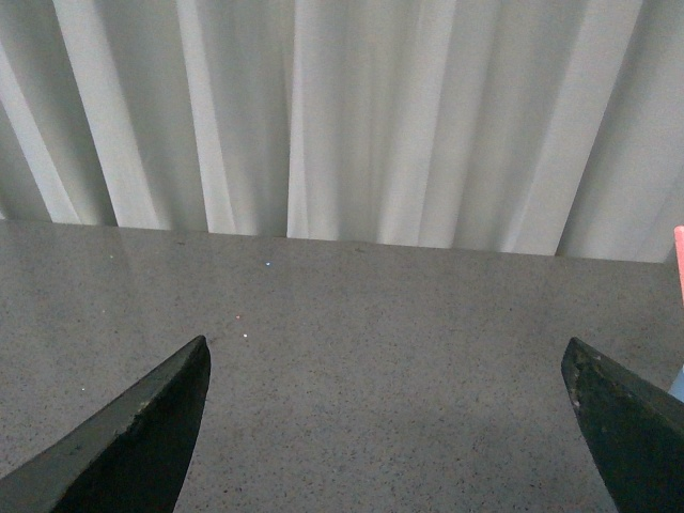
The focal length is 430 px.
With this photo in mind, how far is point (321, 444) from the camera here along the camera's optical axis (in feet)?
1.237

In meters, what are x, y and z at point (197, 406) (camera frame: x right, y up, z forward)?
(-0.031, -0.031, 0.092)

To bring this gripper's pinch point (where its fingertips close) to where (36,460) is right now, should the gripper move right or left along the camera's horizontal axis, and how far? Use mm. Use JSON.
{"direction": "left", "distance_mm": 54}

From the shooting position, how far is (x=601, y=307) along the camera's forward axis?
0.560 metres

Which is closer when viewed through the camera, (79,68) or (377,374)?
(377,374)

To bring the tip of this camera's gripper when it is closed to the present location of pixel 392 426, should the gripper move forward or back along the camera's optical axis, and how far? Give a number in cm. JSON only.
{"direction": "forward", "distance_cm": 29.1}

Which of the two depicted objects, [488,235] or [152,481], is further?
[488,235]

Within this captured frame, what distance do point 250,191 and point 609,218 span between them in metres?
0.549

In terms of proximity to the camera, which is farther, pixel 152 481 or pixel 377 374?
pixel 377 374

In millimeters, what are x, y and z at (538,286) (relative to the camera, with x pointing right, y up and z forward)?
(278, -34, 601)

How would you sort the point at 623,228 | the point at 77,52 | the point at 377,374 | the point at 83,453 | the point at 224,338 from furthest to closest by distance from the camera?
the point at 623,228, the point at 77,52, the point at 224,338, the point at 377,374, the point at 83,453

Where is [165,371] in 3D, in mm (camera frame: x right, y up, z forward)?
(-35, -21, 84)

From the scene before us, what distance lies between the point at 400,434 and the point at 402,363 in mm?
91

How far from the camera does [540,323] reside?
0.529 m

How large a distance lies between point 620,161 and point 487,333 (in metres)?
0.318

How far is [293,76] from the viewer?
0.559 meters

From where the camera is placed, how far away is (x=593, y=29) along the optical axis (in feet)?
1.590

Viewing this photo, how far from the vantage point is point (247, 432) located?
0.387 m

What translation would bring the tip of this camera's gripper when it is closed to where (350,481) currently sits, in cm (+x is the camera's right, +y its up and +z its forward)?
(-0.2, -15.7, 24.5)

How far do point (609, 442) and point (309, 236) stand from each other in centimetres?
63.8

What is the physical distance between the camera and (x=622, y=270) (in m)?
0.640

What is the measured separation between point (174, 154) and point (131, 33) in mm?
171

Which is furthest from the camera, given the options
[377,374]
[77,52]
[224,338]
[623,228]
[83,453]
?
[623,228]

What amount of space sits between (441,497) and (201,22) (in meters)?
0.561

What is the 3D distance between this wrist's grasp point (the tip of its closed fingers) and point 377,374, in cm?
36.3

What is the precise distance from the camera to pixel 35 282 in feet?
1.953

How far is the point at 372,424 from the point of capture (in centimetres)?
39.5
